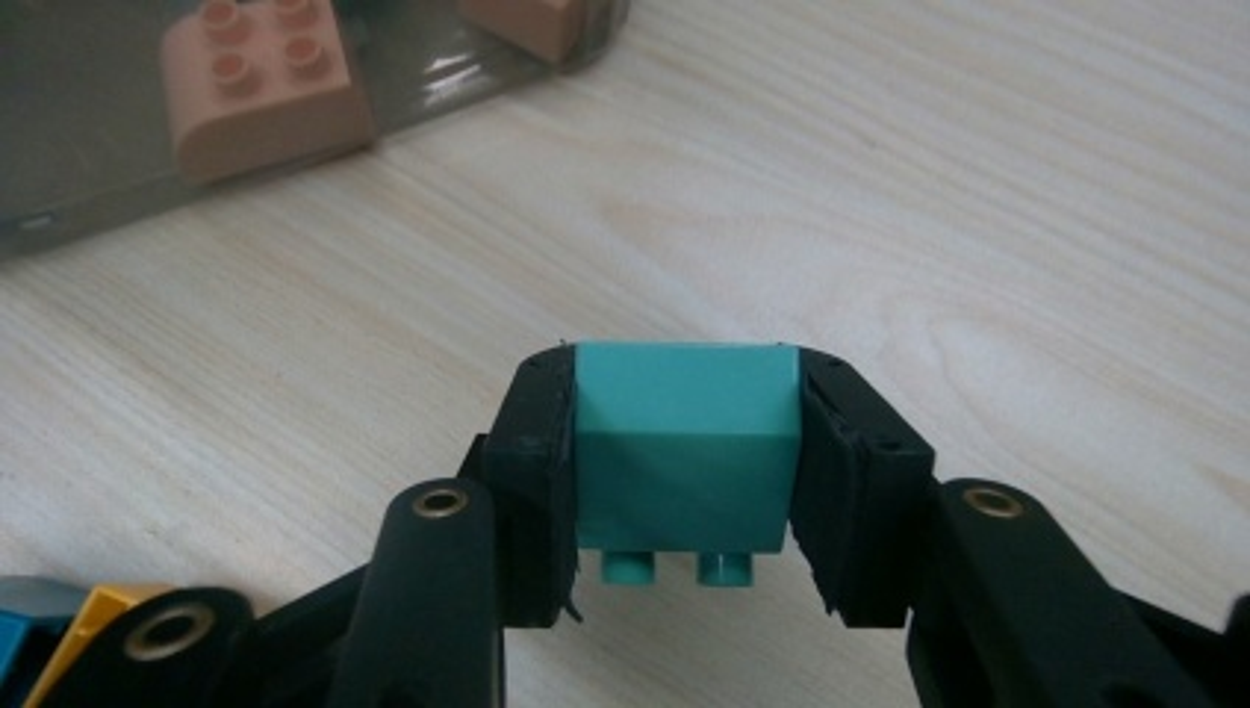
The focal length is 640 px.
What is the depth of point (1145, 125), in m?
0.181
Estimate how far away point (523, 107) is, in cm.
17.7
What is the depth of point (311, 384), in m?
0.148
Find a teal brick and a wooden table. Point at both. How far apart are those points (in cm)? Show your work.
Teal brick: pixel (679, 429), depth ≈ 8.8 cm
Wooden table: pixel (956, 222), depth ≈ 16.8 cm
Gap in the image plane ≈ 9.2 cm
Depth gap = 16.8 - 8.8 = 8.0 cm
Distance = √(gap in the image plane² + depth gap²) = √(9.2² + 8.0²) = 12.2 cm
